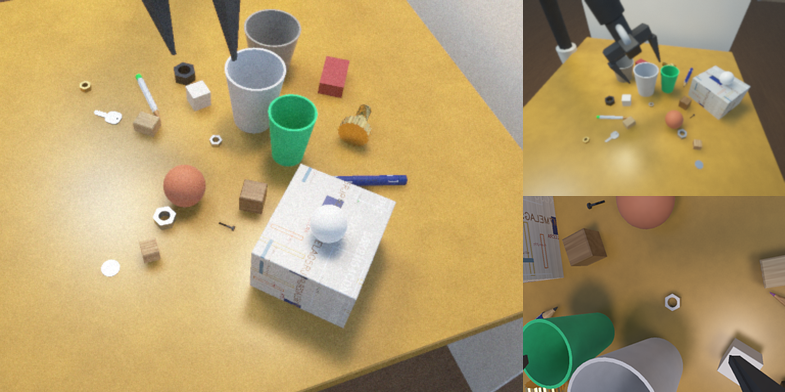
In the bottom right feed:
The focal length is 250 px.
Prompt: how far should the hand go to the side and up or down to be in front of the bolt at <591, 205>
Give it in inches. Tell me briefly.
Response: Roughly 2.3 inches left and 3.0 inches up.

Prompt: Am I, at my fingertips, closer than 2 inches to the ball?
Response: no

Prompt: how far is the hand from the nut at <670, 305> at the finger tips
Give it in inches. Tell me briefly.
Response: Close to 5.7 inches.

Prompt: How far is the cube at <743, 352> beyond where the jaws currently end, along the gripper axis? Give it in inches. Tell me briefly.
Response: 3.3 inches.

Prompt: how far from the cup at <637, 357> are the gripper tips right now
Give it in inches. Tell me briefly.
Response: Approximately 3.0 inches.

